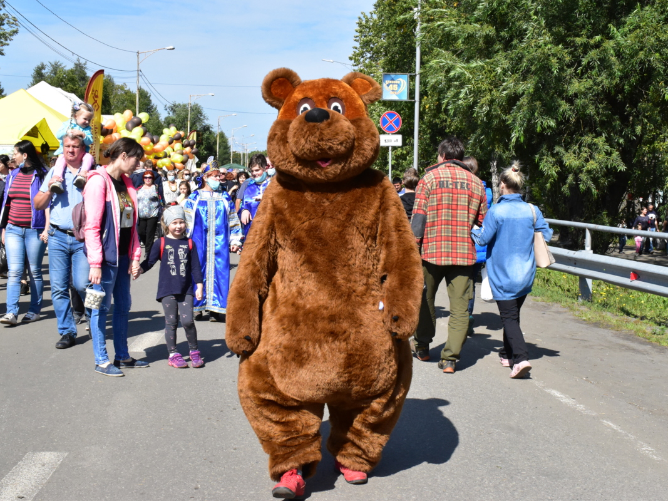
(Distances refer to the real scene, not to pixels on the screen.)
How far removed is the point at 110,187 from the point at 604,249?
38.7 ft

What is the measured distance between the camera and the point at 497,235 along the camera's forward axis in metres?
6.41

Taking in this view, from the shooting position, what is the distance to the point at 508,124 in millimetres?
14404

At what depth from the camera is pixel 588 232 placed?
10.4 meters

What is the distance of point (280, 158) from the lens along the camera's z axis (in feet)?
11.5

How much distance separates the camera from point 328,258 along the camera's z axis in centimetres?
354

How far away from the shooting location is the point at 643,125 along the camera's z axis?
1366cm

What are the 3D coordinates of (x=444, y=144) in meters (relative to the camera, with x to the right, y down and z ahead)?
(1.03, -0.98, 6.76)

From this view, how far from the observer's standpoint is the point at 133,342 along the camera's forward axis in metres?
7.53

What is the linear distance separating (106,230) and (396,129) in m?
16.3

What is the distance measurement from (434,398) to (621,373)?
6.55ft

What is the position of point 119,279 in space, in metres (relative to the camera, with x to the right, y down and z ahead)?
(-1.84, 0.25, 6.23)

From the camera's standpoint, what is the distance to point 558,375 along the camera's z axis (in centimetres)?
639

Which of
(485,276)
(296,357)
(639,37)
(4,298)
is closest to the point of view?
(296,357)

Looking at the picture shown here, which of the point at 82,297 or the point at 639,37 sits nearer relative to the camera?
the point at 82,297

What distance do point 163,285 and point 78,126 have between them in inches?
78.0

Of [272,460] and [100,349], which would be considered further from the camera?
[100,349]

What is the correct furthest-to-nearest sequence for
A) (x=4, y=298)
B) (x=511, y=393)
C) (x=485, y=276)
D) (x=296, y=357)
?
(x=4, y=298) → (x=485, y=276) → (x=511, y=393) → (x=296, y=357)

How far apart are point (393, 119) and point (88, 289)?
15476 millimetres

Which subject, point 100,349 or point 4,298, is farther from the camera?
point 4,298

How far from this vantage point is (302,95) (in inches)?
145

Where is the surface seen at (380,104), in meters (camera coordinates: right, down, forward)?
(2.33, -7.25, 35.92)

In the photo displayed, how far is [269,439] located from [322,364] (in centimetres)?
50
